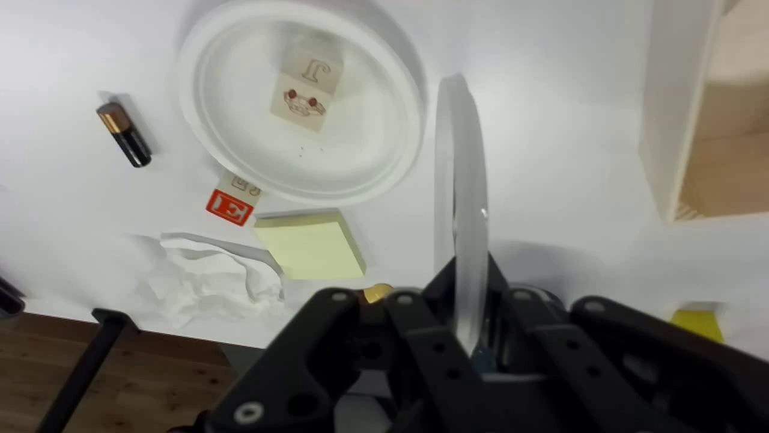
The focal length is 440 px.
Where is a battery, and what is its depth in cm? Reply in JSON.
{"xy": [125, 135], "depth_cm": 30.3}
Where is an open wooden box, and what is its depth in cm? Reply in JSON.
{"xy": [676, 121], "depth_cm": 20.7}
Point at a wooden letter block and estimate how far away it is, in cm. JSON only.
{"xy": [306, 90], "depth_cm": 24.5}
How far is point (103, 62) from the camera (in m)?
0.275
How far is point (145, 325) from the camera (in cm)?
58.3
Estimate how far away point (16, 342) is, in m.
2.107
